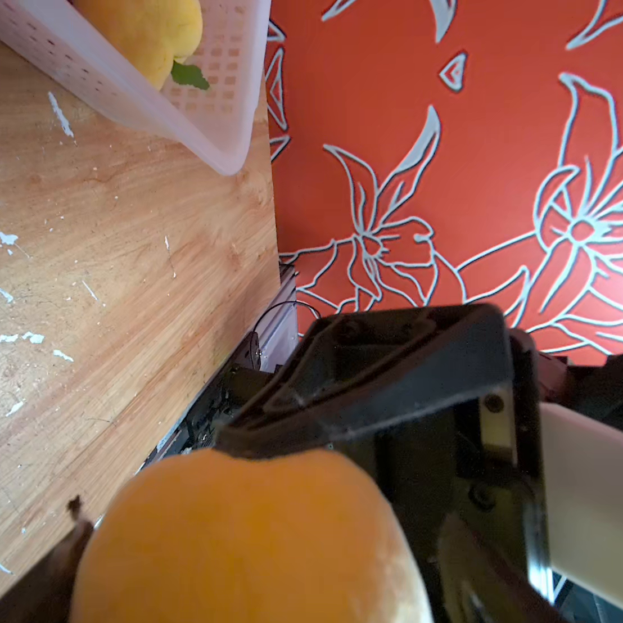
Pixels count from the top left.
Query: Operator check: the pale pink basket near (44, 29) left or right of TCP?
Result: Left.
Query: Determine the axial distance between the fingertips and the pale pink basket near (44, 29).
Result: 110 mm.
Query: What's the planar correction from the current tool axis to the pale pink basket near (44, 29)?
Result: Left 80 mm / up 117 mm.
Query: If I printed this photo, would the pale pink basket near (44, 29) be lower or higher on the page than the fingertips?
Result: Higher.
